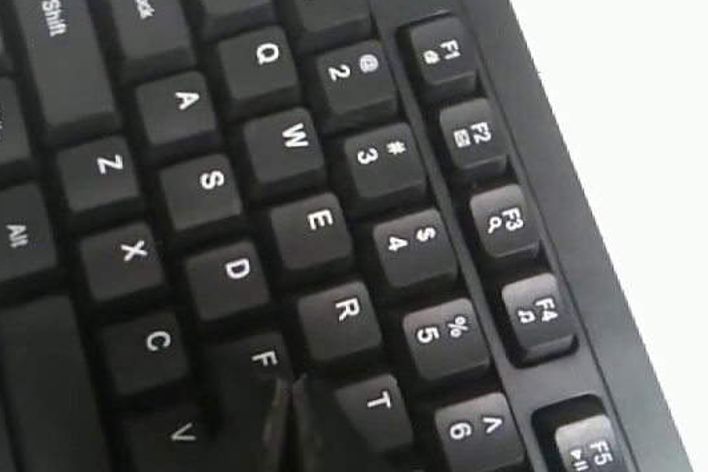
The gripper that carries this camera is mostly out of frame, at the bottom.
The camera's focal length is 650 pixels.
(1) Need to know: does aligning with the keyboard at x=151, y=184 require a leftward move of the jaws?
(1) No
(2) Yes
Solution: 2
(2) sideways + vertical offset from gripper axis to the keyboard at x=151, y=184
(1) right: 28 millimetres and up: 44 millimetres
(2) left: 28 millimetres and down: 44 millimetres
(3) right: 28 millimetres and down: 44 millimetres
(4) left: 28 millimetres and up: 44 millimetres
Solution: 4
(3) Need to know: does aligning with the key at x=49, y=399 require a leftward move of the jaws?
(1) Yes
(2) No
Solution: 1
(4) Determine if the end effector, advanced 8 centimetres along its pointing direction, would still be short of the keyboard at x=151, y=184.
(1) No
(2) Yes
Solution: 1
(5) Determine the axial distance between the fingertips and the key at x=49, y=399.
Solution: 11 millimetres
